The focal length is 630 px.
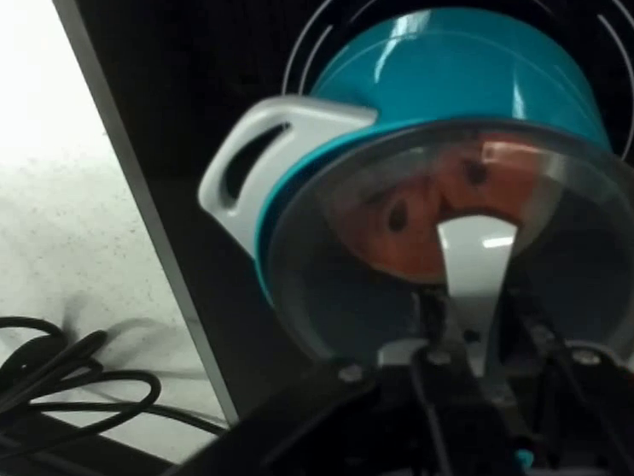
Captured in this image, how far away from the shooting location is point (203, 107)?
261mm

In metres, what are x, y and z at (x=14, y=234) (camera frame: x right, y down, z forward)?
(-0.159, -0.002, 0.343)

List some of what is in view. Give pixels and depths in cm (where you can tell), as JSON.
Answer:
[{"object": "black cable", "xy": [39, 396]}, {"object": "blue pot", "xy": [466, 69], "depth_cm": 16.3}]

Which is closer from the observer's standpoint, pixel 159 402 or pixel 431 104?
pixel 431 104

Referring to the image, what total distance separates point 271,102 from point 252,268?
0.17 metres

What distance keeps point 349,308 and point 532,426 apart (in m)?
0.07

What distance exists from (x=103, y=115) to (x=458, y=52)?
166 millimetres

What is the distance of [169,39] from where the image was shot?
0.803ft

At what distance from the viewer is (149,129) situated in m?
0.27

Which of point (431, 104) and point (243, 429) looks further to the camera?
point (431, 104)

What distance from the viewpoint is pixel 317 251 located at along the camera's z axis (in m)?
0.18

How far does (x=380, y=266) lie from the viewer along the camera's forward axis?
184 millimetres

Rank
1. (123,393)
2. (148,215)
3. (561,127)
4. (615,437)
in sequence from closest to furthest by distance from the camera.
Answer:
(615,437), (561,127), (148,215), (123,393)

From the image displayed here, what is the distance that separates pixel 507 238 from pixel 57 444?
1.302 ft

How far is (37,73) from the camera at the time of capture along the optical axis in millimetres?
271

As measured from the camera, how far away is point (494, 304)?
16.3 cm

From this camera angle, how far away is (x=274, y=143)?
16.7 centimetres

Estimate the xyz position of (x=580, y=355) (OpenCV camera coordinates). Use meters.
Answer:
(0.054, 0.024, 0.125)
